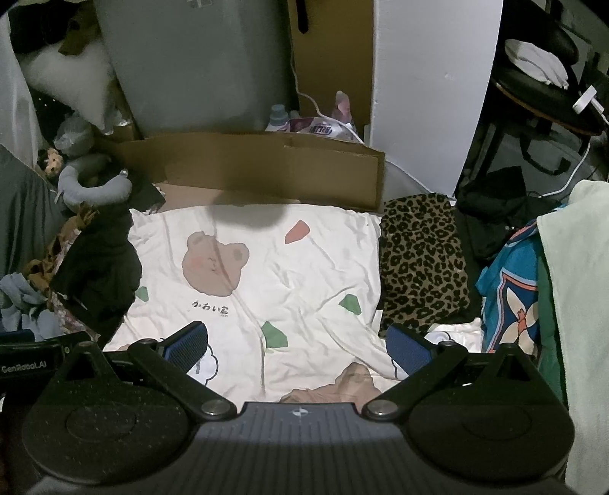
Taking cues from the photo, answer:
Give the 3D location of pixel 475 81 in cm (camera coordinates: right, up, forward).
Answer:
(34.6, 34.8, 40.1)

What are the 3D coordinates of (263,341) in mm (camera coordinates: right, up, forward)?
(-81, -180, 587)

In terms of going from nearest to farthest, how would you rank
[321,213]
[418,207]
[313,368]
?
[313,368], [418,207], [321,213]

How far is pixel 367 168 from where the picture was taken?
634 millimetres

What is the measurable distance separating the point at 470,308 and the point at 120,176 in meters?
1.112

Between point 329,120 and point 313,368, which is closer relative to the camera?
point 313,368

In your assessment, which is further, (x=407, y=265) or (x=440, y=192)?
(x=440, y=192)

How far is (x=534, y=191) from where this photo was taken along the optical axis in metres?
0.596

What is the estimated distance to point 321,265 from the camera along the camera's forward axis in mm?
681

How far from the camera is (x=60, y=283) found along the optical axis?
568 mm

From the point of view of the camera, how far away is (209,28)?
49.2 cm

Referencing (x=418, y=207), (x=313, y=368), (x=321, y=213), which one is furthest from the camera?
(x=321, y=213)

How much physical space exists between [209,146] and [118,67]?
1.391ft

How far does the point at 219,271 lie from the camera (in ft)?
2.286

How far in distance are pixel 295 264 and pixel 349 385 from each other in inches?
12.28

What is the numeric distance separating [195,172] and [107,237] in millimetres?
354

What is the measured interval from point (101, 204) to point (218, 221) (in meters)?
0.402

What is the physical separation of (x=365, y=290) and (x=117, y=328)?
64.6 cm

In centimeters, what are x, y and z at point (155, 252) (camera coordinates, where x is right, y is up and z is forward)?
(-42.1, 1.5, 74.8)

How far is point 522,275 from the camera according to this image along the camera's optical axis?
36.9 cm

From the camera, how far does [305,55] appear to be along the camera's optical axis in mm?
718

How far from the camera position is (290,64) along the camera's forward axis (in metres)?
0.794

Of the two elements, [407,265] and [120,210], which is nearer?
[407,265]
